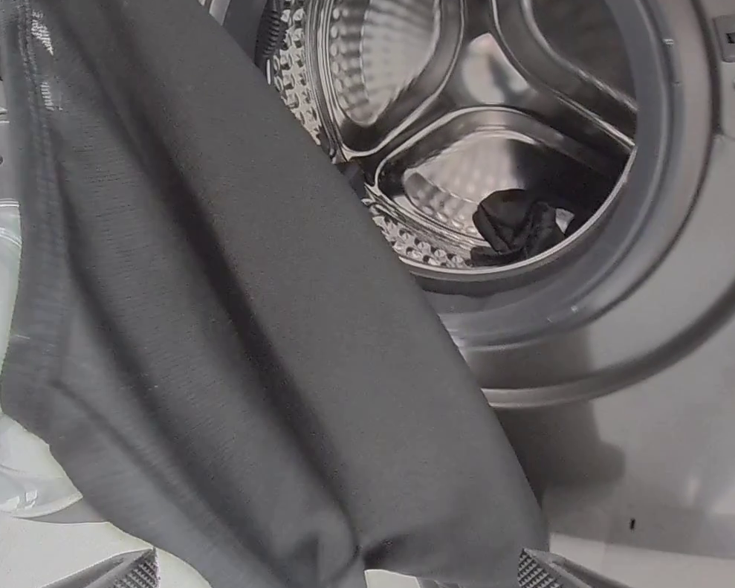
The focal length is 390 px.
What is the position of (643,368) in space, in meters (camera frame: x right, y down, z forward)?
(0.184, 0.042, 0.224)

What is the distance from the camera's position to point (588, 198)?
1.508 ft

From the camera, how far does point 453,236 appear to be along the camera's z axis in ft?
1.870

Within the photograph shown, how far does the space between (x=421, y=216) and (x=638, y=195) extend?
415mm

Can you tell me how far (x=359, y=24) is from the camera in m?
0.474

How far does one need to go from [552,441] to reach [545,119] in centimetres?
35.7

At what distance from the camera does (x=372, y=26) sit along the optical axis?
18.39 inches

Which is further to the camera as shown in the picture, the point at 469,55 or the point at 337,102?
the point at 337,102

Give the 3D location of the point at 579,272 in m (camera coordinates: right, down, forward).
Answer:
(0.128, -0.016, 0.221)

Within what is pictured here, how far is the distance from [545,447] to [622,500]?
0.329 feet

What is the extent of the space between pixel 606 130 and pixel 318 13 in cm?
38.9

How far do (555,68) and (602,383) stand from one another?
34.6 cm

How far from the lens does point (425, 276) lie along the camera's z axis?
0.357 metres

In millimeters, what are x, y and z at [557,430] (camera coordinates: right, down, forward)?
(160, 108, 292)

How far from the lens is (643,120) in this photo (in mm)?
162

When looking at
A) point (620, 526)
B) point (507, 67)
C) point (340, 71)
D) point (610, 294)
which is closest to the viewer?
point (610, 294)

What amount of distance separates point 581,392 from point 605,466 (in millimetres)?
90

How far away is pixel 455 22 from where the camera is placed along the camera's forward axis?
15.81 inches

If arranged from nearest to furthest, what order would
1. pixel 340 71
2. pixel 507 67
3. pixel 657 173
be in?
pixel 657 173, pixel 507 67, pixel 340 71

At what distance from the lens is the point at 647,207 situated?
18.0cm

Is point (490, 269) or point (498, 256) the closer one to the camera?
point (490, 269)

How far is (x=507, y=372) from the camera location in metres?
0.290

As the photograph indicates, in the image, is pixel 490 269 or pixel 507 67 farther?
pixel 507 67
